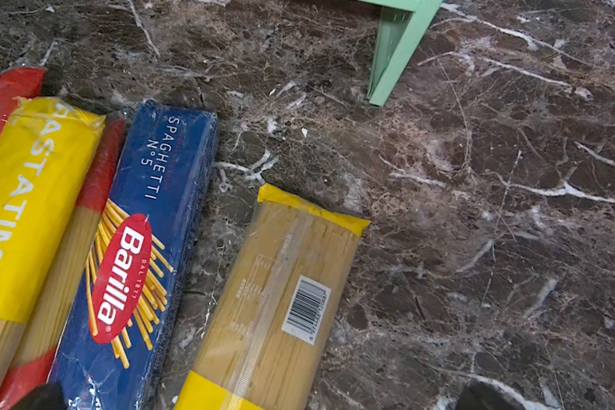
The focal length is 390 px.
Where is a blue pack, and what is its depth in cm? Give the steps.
Location: (113, 345)
Edge pixels: (76, 300), (171, 328)
Apparent size = sqrt((171 - 76)^2 + (328 - 300)^2) = 99 px
Real size: about 6.7 cm
Distance = focal length * real size / apparent size = 390 * 6.7 / 99 = 26.4 cm
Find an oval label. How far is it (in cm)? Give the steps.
Location: (121, 277)
Edge pixels: (97, 272), (143, 285)
Apparent size = sqrt((143 - 97)^2 + (285 - 272)^2) = 48 px
Real size: about 3.3 cm
Distance = focal length * real size / apparent size = 390 * 3.3 / 48 = 26.8 cm
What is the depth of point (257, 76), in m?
0.382
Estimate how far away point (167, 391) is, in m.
0.282
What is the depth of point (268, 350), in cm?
26.7
